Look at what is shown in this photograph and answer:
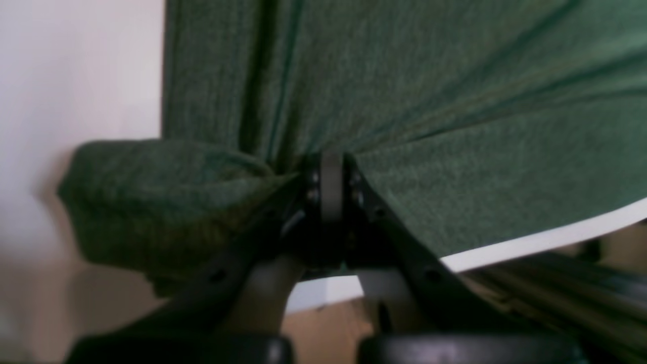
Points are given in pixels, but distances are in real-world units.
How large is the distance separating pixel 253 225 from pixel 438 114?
0.093 meters

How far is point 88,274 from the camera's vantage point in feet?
0.342

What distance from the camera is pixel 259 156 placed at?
0.112 metres

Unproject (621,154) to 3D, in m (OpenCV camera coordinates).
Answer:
(0.156, -0.016, 0.143)

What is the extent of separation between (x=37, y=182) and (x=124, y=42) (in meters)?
0.059

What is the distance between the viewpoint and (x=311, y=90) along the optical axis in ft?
0.370

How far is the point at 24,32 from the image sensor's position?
0.090 meters

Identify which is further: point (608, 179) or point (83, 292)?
point (608, 179)

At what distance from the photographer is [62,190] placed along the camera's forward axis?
9.8 cm

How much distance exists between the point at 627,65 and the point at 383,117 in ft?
0.462

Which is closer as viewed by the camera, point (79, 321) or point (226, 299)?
point (226, 299)

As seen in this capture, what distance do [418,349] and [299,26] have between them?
115 mm

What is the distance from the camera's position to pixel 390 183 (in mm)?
123

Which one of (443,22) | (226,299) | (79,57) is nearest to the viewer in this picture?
(226,299)

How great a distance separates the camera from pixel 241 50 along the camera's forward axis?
0.349 feet

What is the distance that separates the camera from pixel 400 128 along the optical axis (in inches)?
4.76

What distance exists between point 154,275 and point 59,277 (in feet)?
0.120

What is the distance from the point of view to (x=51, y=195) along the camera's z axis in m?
0.098

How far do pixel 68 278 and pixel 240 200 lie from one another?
0.233 feet

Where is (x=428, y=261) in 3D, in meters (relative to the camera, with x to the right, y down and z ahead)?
(0.025, 0.019, 0.068)

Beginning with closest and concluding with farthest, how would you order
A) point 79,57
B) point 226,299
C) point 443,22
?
point 226,299 → point 79,57 → point 443,22

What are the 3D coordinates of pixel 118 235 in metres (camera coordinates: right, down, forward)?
(-0.077, 0.018, 0.099)

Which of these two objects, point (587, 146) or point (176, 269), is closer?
point (176, 269)
